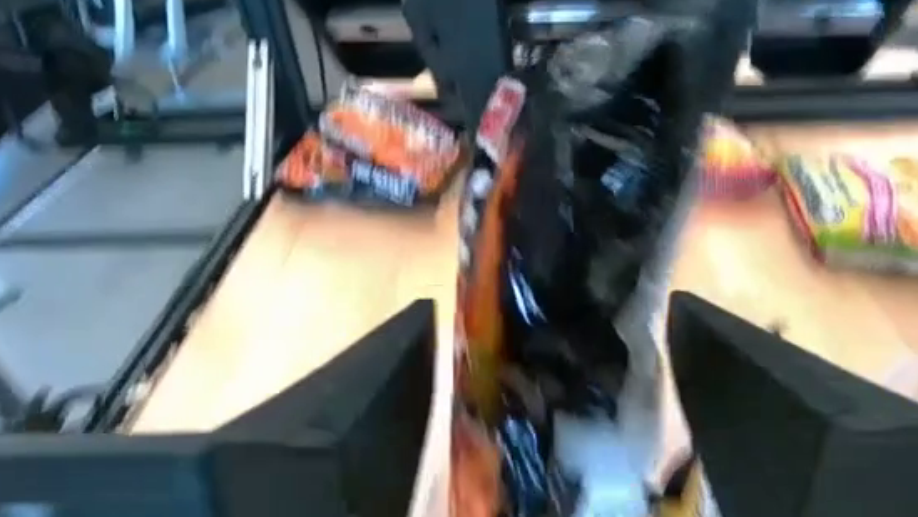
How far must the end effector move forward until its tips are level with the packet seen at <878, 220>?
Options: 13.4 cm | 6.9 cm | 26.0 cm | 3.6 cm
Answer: 26.0 cm
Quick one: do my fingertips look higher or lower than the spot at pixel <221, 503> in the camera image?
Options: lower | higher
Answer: higher
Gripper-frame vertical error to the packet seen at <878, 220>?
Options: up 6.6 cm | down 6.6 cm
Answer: down 6.6 cm
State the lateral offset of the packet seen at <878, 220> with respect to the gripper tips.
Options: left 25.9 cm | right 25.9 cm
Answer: right 25.9 cm
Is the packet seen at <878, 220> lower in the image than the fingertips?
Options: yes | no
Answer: no
